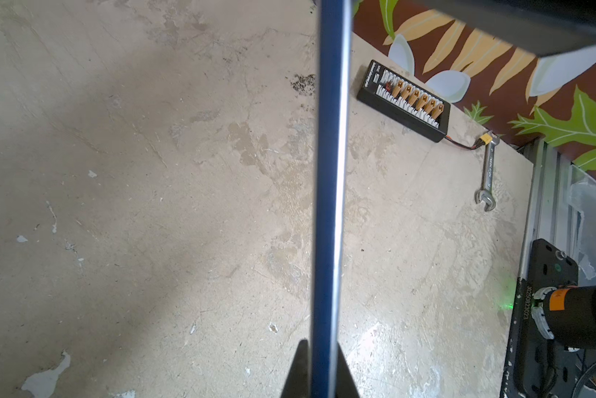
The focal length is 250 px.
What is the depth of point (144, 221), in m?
0.236
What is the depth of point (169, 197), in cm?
25.0
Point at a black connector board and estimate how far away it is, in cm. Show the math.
Position in the image: (412, 105)
Endpoints: (363, 78), (447, 125)
Apparent size = √((447 - 363)² + (125 - 78)²) = 96 px
True size ≈ 14.2 cm
Depth = focal length · true size / apparent size = 250 · 14.2 / 96 = 37.0 cm
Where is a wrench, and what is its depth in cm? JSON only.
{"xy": [483, 195], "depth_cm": 36.1}
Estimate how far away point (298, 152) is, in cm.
30.8
